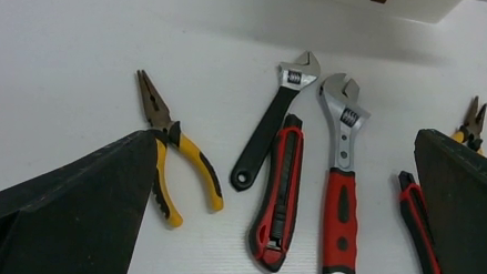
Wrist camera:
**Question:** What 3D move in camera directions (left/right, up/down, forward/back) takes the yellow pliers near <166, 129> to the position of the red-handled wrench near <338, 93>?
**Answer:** Right 0.173 m; up 0.034 m; forward 0.090 m

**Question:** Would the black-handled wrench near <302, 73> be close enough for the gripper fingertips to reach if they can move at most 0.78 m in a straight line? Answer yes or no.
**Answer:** Yes

